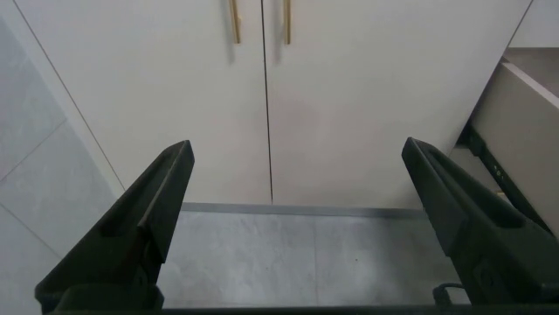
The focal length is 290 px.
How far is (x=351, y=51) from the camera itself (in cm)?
47.5

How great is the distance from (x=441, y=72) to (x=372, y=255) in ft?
1.630

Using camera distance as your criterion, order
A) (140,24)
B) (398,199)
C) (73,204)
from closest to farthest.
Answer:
(140,24) → (73,204) → (398,199)

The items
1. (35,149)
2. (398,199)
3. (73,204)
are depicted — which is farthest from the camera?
(398,199)

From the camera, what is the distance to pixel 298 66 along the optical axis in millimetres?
496

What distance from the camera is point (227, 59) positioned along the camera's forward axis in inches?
19.37

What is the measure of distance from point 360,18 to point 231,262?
2.108 feet

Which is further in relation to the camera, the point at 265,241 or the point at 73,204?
the point at 265,241

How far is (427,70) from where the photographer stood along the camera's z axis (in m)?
0.493

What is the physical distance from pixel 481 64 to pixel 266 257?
0.643 metres

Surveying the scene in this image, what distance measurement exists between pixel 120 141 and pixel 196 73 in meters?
0.261

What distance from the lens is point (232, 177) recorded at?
2.282ft

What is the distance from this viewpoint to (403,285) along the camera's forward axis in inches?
27.88

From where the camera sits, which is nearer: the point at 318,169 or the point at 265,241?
the point at 318,169

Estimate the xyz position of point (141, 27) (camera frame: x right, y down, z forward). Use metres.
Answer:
(-0.224, -0.218, 0.460)

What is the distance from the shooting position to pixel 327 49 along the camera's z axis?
18.65 inches

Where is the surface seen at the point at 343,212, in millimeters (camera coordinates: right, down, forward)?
(196, 153, 834)

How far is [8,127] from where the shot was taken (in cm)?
48.0

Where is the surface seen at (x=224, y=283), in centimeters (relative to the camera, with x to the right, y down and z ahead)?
(-13.7, 31.6, 72.3)

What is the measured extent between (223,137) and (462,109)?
0.487 metres

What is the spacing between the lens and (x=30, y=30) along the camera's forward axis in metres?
0.473

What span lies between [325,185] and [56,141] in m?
0.598

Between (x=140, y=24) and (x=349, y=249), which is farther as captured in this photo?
(x=349, y=249)
